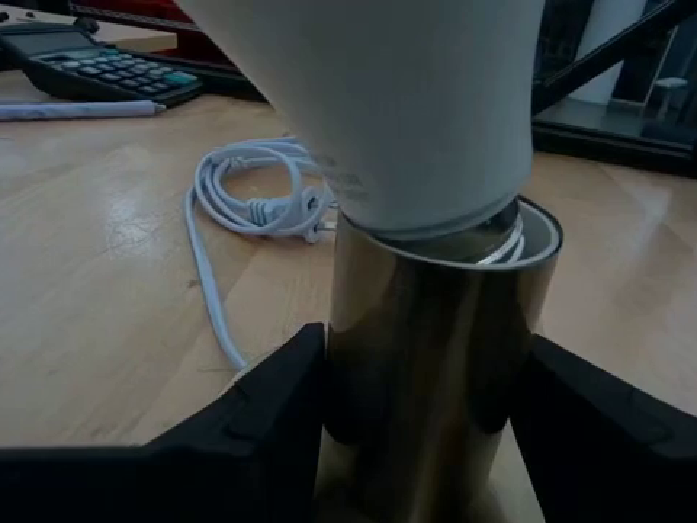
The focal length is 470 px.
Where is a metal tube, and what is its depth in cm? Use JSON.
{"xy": [434, 317], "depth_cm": 7.3}
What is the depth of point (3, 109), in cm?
32.2
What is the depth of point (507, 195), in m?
0.072
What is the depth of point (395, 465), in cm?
8.8
